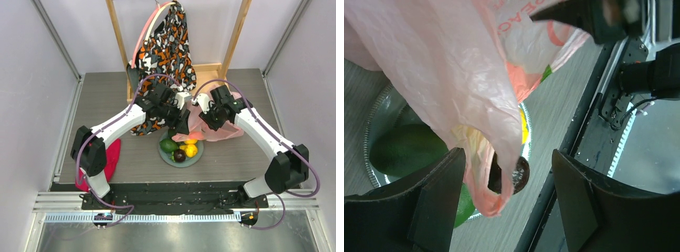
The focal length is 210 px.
What's the left-right separation from the fingertips to the plastic bag near (464, 89) (cm)? Leave out the unit. Use signs: + is right.
Answer: -2.4
Distance the end effector must still advance to draw level with the plastic bag near (464, 89) (cm)? Leave out the unit.
Answer: 1.2
